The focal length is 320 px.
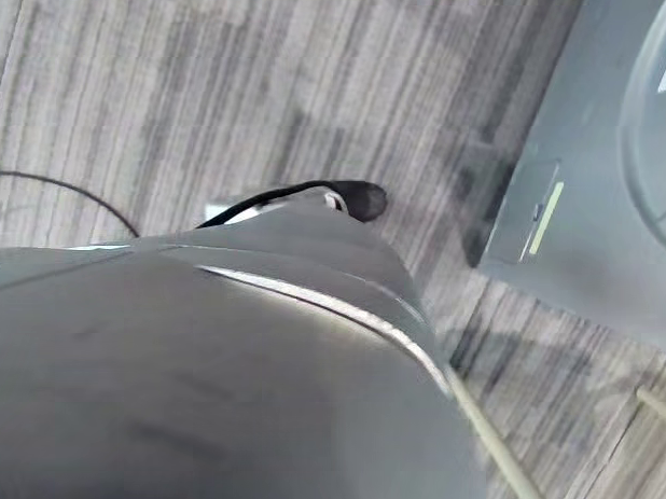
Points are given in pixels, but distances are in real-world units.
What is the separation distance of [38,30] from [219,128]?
0.388 meters

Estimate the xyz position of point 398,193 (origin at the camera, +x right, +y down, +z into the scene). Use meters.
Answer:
(0.114, -0.098, 0.565)

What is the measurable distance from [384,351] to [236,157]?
1.827ft

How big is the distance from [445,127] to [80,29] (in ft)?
2.227

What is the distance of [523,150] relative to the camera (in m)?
0.570

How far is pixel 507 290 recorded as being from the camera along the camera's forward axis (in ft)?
1.924

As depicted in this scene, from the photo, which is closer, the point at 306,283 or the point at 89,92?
the point at 306,283

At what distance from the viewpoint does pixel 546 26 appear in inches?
23.30

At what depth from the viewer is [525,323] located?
1.998ft

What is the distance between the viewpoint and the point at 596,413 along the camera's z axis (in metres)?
0.624

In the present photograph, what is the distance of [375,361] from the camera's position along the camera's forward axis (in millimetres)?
68

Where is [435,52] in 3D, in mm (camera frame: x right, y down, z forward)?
(185, -354, 589)

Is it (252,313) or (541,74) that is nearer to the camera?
(252,313)

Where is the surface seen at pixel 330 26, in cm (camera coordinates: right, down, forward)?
(-0.4, -40.2, 59.7)

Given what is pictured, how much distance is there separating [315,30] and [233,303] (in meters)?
0.670

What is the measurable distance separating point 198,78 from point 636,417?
106.4 cm

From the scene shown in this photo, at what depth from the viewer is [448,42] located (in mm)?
591

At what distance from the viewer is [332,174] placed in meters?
0.565

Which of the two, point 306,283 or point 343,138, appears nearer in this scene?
point 306,283

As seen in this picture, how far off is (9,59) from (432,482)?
0.893 m

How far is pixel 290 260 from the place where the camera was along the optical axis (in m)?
0.082
